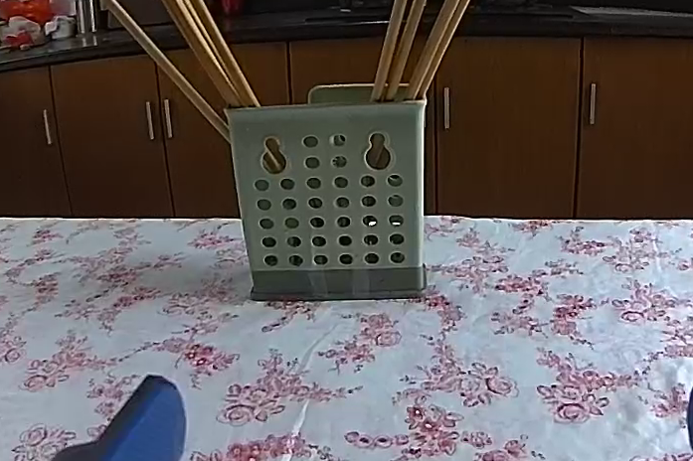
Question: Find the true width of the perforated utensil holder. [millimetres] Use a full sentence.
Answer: From the image, the width of the perforated utensil holder is estimated at 124 millimeters.

